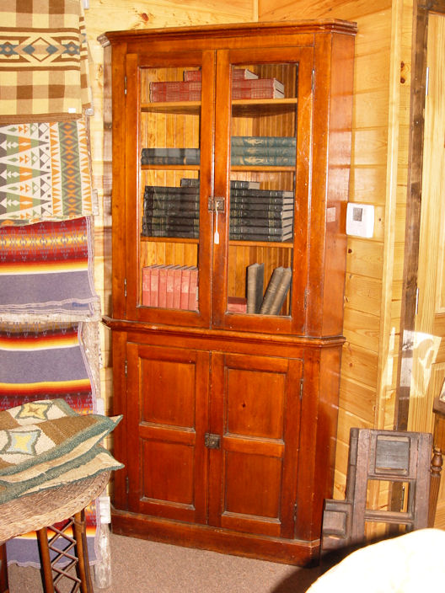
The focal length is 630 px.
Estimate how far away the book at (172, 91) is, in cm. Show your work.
Endpoints: (149, 92), (201, 91)
True size ≈ 18.9 cm
Apparent size = √((201 - 149)² + (92 - 91)²) = 52 px
Depth = focal length · true size / apparent size = 630 · 18.9 / 52 = 229.0 cm
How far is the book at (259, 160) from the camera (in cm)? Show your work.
Endpoints: (230, 160), (295, 161)
True size ≈ 23.1 cm
Apparent size = √((295 - 230)² + (161 - 160)²) = 65 px
Depth = focal length · true size / apparent size = 630 · 23.1 / 65 = 223.9 cm
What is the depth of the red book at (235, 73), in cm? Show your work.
Endpoints: (183, 75), (255, 73)
True size ≈ 25.5 cm
Apparent size = √((255 - 183)² + (75 - 73)²) = 72 px
Depth = focal length · true size / apparent size = 630 · 25.5 / 72 = 223.1 cm
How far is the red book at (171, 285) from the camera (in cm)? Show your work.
Endpoints: (172, 266), (171, 309)
True size ≈ 16.4 cm
Apparent size = √((172 - 171)² + (309 - 266)²) = 43 px
Depth = focal length · true size / apparent size = 630 · 16.4 / 43 = 240.3 cm
